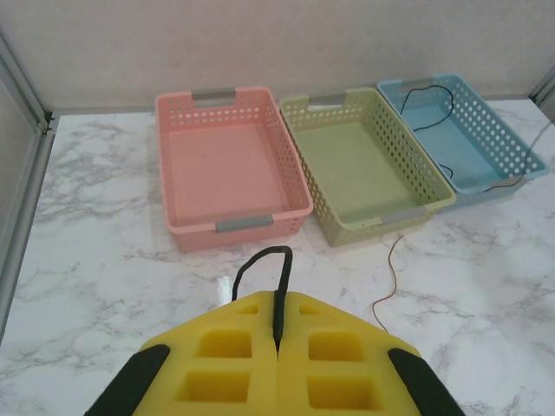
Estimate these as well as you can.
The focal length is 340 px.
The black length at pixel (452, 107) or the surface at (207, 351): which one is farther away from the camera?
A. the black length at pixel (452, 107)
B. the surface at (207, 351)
A
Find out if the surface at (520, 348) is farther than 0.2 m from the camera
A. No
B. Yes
B
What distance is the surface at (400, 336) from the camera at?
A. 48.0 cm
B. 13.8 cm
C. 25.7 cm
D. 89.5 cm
A
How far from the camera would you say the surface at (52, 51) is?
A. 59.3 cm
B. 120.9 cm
A
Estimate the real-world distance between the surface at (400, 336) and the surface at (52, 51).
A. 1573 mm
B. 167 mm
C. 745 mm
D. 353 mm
C
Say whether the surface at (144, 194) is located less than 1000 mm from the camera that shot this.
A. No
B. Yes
B
